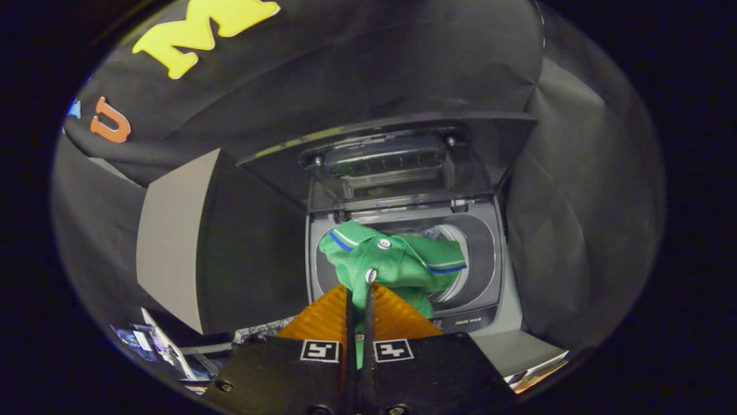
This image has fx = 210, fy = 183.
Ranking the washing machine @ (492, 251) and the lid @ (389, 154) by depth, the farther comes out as the washing machine.
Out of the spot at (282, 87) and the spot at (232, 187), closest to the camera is the spot at (232, 187).
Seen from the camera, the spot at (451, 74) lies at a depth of 443 mm.
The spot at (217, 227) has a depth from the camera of 251 mm.
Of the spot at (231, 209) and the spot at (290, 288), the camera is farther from the spot at (290, 288).
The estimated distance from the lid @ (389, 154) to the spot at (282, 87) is 485 mm.
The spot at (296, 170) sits 262 mm from the camera.
